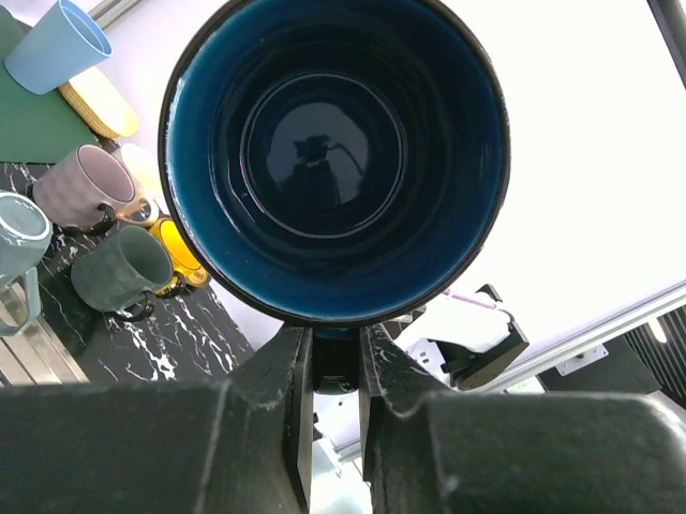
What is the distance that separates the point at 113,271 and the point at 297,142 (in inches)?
17.16

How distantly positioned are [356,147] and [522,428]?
0.121m

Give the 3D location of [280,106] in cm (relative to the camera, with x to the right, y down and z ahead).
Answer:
(-2.1, -5.0, 13.4)

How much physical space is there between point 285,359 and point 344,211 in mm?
66

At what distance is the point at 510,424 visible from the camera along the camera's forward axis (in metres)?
0.032

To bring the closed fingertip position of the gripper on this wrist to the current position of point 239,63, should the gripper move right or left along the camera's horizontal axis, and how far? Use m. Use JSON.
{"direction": "left", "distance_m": 0.026}

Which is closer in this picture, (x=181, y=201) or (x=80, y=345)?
(x=181, y=201)

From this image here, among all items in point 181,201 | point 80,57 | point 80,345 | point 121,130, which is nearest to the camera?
point 181,201

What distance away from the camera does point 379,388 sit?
78mm

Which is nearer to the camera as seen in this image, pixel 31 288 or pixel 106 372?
pixel 31 288

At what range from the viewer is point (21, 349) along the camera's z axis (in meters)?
0.408

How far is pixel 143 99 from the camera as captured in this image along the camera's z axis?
82.3 cm

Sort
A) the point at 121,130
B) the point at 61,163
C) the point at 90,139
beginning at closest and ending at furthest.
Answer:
the point at 61,163 < the point at 90,139 < the point at 121,130

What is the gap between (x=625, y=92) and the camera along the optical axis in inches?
29.05

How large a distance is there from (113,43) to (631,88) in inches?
38.31

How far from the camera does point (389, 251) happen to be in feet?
0.437

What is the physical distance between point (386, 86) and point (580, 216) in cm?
79.8

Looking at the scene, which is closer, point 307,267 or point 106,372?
point 307,267

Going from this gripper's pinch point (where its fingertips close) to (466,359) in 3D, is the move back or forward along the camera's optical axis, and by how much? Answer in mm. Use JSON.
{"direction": "forward", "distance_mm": 397}

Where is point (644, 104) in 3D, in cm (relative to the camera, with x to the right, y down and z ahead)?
(53.8, -28.1, 74.0)

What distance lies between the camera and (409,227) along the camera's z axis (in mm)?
134

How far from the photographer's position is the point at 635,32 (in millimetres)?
715

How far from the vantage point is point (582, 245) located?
2.650ft

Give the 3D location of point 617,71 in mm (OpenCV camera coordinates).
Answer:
(484, -336, 731)

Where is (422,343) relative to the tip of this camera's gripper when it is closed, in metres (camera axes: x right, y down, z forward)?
(0.107, 0.091, 0.409)

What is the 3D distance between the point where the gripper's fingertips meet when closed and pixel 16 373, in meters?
0.403

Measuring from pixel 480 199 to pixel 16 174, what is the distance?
24.09 inches
